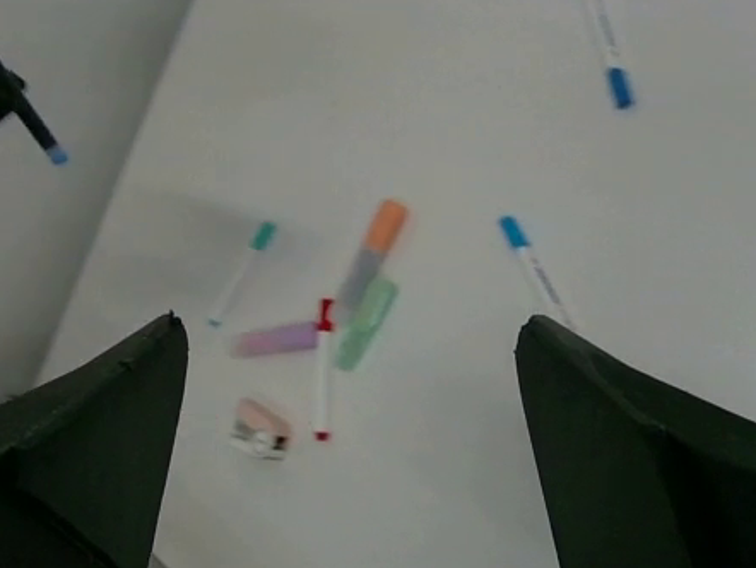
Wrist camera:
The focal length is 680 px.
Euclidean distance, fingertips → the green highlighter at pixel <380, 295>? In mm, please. The green highlighter at pixel <380, 295> is 419 millimetres away.
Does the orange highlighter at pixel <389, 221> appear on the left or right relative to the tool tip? Right, no doubt.
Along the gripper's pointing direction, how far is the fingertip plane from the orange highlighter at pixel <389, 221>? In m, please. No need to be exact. Looks like 0.30 metres.
